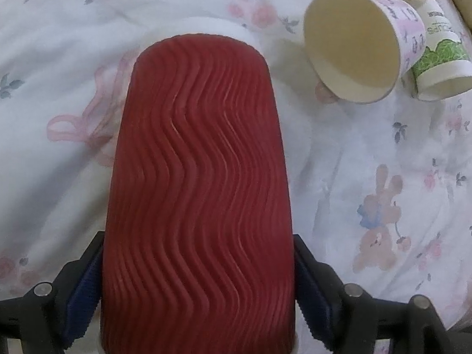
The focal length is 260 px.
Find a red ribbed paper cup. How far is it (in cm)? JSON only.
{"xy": [199, 278], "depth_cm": 6.8}
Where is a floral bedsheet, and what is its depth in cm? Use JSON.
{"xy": [36, 17], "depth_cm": 12.0}
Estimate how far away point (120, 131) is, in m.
0.098
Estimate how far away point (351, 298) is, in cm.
6.5
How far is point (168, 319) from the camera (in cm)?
6.5
